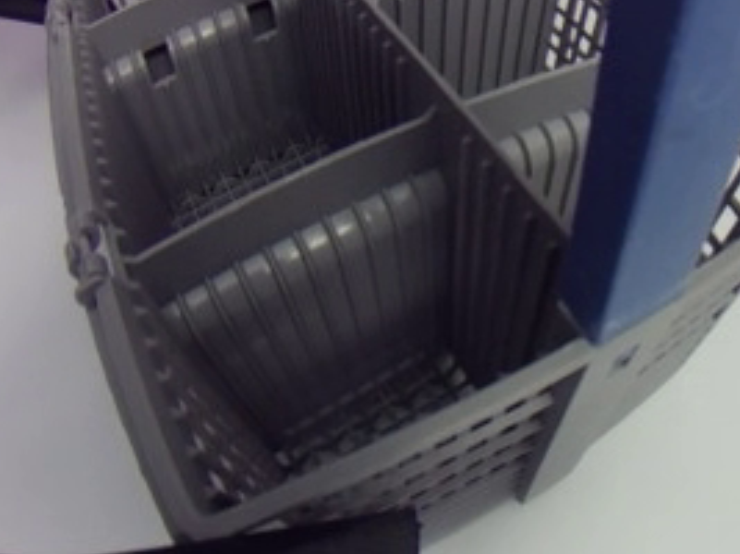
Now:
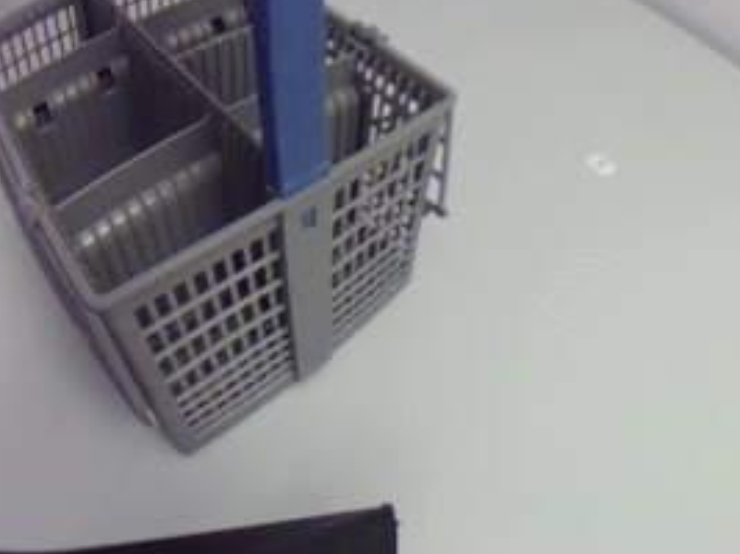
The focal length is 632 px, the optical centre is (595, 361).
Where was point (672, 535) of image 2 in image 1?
out of view
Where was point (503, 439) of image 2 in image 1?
out of view
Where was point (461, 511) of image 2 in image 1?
out of view
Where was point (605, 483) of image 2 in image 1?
out of view
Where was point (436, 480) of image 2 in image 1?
out of view
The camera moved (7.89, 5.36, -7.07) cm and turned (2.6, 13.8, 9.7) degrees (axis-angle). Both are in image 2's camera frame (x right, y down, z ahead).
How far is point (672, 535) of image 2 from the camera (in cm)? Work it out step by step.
In image 1: out of view, so can't triangulate
Estimated depth ≈ 28.4 cm
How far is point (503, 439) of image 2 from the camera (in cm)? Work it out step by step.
In image 1: out of view, so can't triangulate
Estimated depth ≈ 28.2 cm
